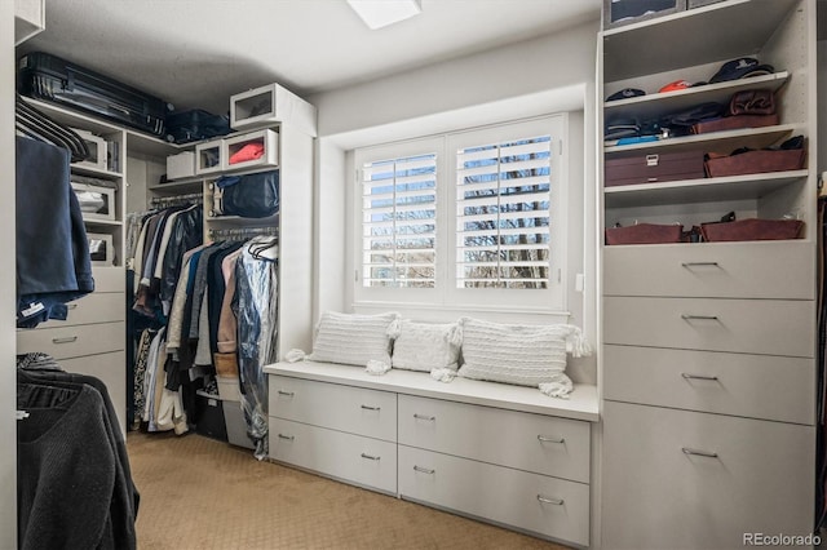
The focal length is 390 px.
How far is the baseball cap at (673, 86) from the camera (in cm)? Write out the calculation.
Endpoints: (658, 91), (691, 84)
True span ≈ 14.5 cm
Apparent span = √((691 - 658)² + (91 - 84)²) = 34 px
Distance = focal length × true span / apparent span = 390 × 14.5 / 34 = 166.3 cm
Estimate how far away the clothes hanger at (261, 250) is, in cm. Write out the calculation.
Endpoints: (244, 249), (278, 249)
True span ≈ 22.8 cm
Apparent span = 278 - 244 = 34 px
Distance = focal length × true span / apparent span = 390 × 22.8 / 34 = 261.5 cm
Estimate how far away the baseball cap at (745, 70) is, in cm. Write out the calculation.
Endpoints: (709, 80), (774, 68)
True span ≈ 27.0 cm
Apparent span = √((774 - 709)² + (80 - 68)²) = 66 px
Distance = focal length × true span / apparent span = 390 × 27.0 / 66 = 159.5 cm
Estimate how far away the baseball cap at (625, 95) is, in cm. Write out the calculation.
Endpoints: (606, 99), (645, 92)
True span ≈ 18.0 cm
Apparent span = √((645 - 606)² + (99 - 92)²) = 40 px
Distance = focal length × true span / apparent span = 390 × 18.0 / 40 = 175.5 cm
